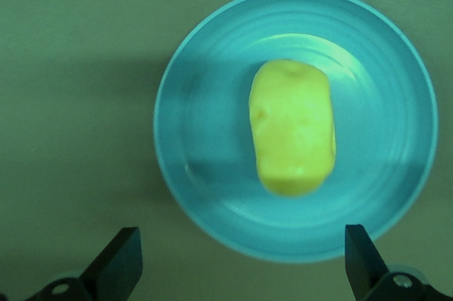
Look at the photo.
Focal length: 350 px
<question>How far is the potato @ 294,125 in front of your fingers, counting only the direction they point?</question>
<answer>2.1 inches.</answer>
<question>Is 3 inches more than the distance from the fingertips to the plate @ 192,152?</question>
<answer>Nope.</answer>
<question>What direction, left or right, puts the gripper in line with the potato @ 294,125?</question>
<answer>Right.</answer>
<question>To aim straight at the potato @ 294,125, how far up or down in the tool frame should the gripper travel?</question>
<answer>1.7 inches up.</answer>
